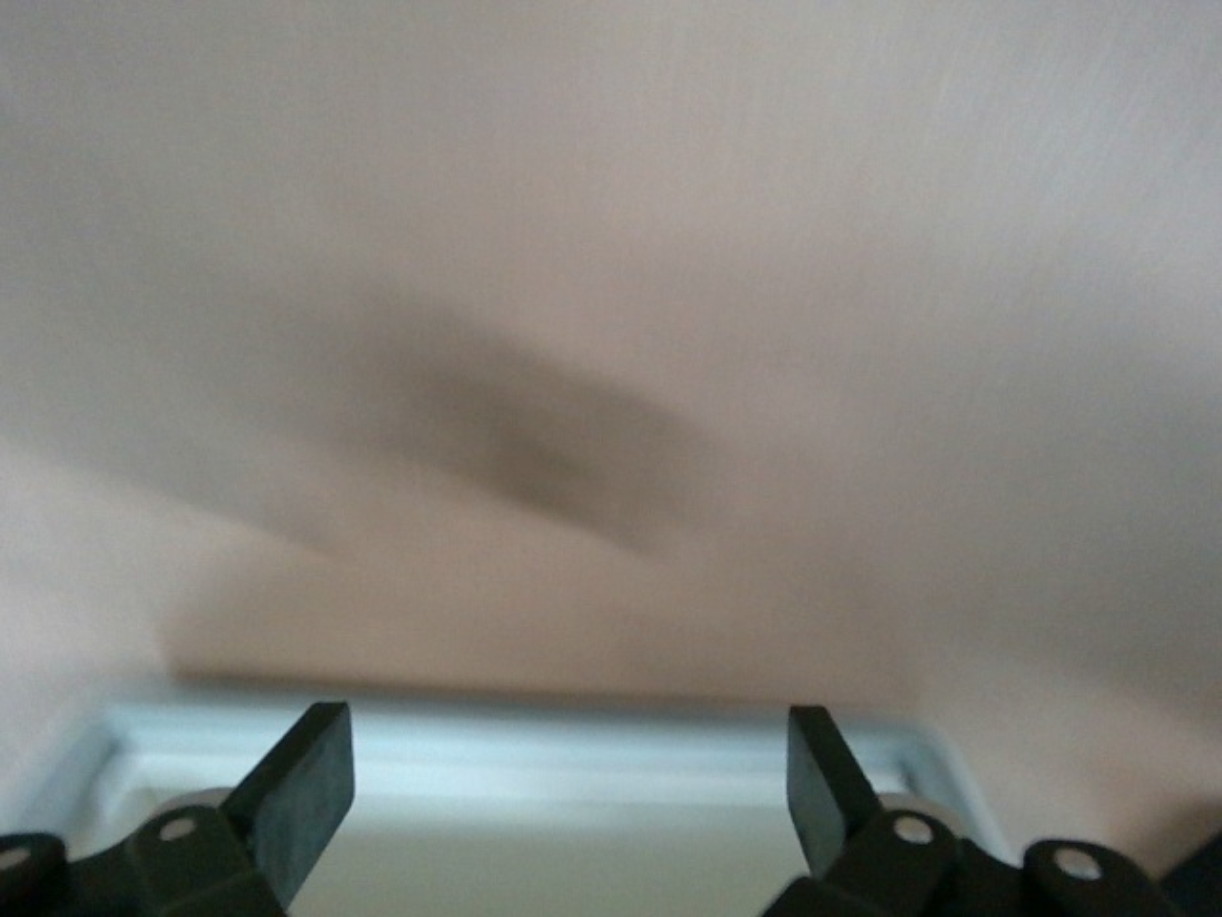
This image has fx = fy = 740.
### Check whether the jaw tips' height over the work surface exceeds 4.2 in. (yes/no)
No.

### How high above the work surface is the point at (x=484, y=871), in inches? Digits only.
1.0

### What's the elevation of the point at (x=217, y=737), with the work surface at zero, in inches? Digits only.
0.8

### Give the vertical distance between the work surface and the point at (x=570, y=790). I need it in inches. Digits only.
0.8

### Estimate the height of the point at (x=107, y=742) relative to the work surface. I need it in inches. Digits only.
0.9

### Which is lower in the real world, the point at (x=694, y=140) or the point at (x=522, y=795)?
point at (x=694, y=140)

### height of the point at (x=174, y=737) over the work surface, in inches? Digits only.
0.8

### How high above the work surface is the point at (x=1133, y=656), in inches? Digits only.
0.0

